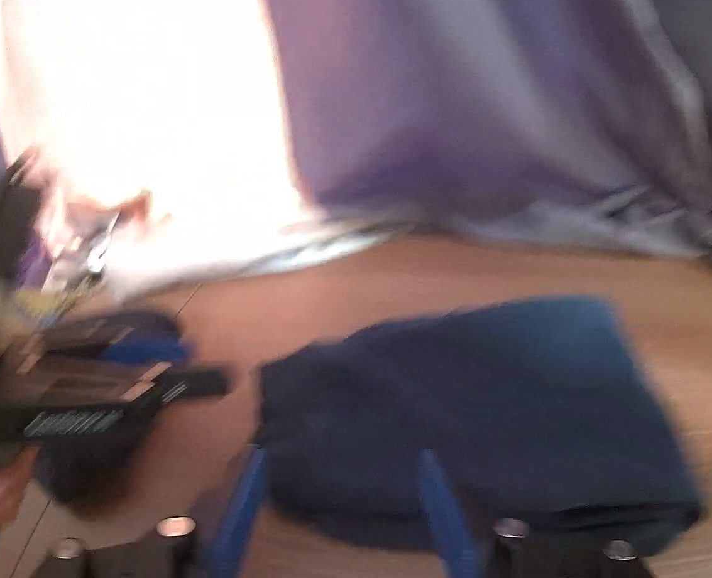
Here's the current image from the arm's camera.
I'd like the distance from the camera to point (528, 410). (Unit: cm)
22 centimeters
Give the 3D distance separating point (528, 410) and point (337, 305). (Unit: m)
0.20 meters
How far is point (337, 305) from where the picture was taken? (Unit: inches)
14 inches
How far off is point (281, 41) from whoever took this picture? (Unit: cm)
36 centimeters
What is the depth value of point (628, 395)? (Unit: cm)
21 centimeters
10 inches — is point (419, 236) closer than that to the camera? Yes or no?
No
